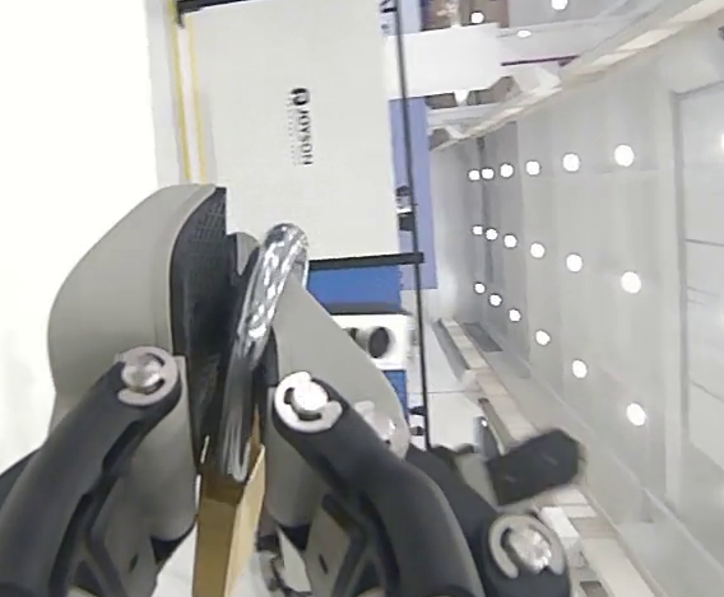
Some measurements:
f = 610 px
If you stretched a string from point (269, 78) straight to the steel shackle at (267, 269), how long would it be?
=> 2.80 m
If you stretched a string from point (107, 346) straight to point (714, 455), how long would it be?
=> 5.92 m
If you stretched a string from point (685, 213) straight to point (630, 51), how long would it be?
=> 1.37 m
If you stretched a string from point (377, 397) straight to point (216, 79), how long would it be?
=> 2.87 m
